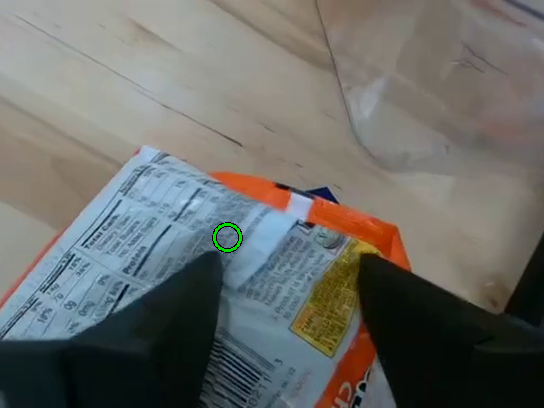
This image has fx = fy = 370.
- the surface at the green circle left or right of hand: left
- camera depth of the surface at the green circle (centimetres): 10
